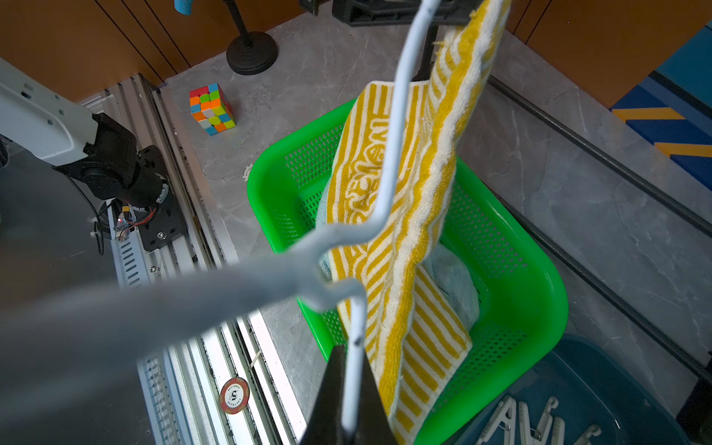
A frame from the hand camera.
the pale blue-green towel located at (451,276) vs the surface at (457,339) nearer camera	surface at (457,339)
the surface at (539,419) depth (cm)	30.9
nearest pick (the surface at (428,210), the surface at (171,85))	surface at (428,210)
d(the pale blue-green towel located at (451,276), the surface at (457,339)) (cm)	15.5
the surface at (627,285) vs the surface at (250,31) nearer camera	surface at (627,285)
camera-to-surface at (332,103) distance (cm)	50.9
est. distance the surface at (250,31) to the surface at (539,419) (cm)	86.1
